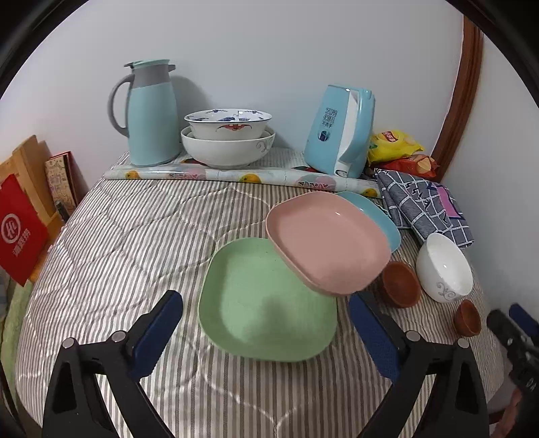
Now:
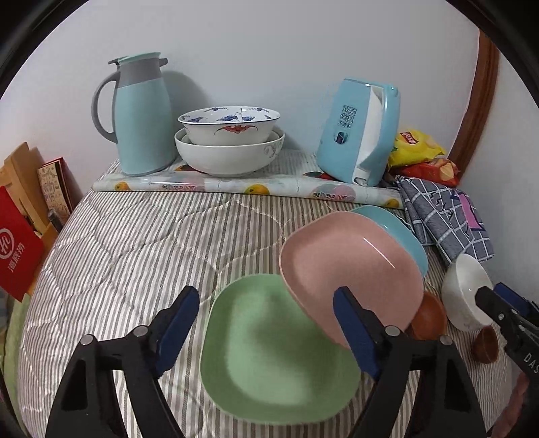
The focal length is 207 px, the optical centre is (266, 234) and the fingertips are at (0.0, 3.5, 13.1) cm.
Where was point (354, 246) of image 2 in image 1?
[329, 219]
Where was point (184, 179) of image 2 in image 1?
[188, 169]
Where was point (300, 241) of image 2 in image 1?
[282, 212]
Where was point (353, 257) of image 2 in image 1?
[329, 228]
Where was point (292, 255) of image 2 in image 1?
[277, 223]
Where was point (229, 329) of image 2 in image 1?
[224, 281]
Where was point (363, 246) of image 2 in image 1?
[337, 219]
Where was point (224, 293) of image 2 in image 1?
[220, 252]
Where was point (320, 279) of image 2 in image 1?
[300, 244]
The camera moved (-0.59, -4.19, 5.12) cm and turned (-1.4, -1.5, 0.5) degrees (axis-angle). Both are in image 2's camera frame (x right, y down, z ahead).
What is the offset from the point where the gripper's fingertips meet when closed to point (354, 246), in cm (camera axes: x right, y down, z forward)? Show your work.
Same point in image 1: (329, 219)
Lens distortion: small
Without the rotation = (329, 219) rotated by (1.4, 1.5, -0.5) degrees = (335, 213)
Parallax in y = 213 - 246 = -33 px
Pixels from centre = 213 - 234 = -21 px
Depth = (focal length × move down - pixels from centre × move ahead) / parallax = (207 × (-4.19) - (-21) × 5.12) / (-33) = (-867.33 - (-107.52)) / (-33) = -759.81 / (-33) = 23.0 cm
Right of the camera ≈ 10.5 cm
Down from the camera ≈ 1.4 cm
From the fingertips = (right, down, depth) - fingertips = (10.5, 1.4, 23.0) - (0.0, 3.5, 13.1) = (10.5, -2.1, 9.9) cm
Between the fingers? no
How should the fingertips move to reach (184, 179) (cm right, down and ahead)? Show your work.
Same point in image 1: (188, 169)
Lens distortion: too large to triangulate
Depth by eye ≈ 31.2 cm
Right of the camera ≈ -13.3 cm
Down from the camera ≈ -8.9 cm
From the fingertips = (right, down, depth) - fingertips = (-13.3, -8.9, 31.2) - (0.0, 3.5, 13.1) = (-13.3, -12.4, 18.1) cm
Between the fingers? no
